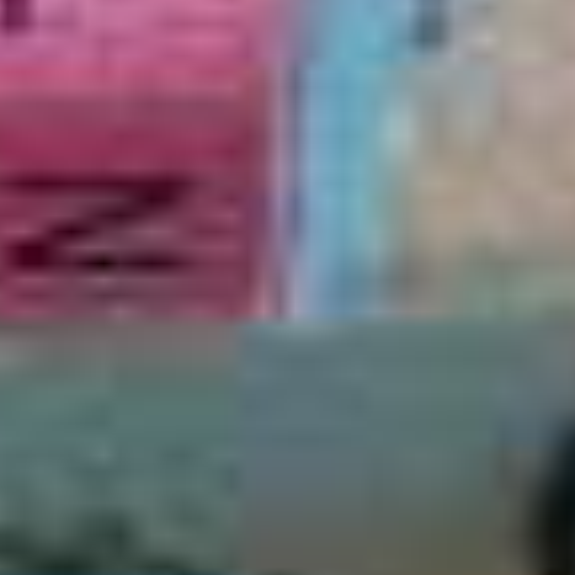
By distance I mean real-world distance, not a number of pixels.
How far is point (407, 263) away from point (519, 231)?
0.68 inches

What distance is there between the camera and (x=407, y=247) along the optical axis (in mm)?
241

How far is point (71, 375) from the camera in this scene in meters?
0.246

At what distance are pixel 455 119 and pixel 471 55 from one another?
0.043 feet

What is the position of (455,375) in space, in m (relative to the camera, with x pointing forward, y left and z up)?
(0.267, -0.026, -0.014)

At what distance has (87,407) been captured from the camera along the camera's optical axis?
0.836 feet

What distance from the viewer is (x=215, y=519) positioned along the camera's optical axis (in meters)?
0.296

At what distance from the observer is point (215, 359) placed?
0.250 meters

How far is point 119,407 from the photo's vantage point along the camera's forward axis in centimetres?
25.7

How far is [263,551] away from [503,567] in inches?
1.99

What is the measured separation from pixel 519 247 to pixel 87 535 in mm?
97

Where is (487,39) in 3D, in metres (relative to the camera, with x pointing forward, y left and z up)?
(0.263, -0.031, 0.039)

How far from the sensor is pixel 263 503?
294 mm

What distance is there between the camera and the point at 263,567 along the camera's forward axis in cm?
31.7

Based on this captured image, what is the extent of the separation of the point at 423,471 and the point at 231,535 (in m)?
0.037

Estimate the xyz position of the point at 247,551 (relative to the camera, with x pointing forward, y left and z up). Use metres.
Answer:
(0.309, 0.007, -0.048)

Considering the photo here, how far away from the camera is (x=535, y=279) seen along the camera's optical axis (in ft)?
0.809

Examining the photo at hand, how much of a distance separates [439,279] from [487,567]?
10.6cm
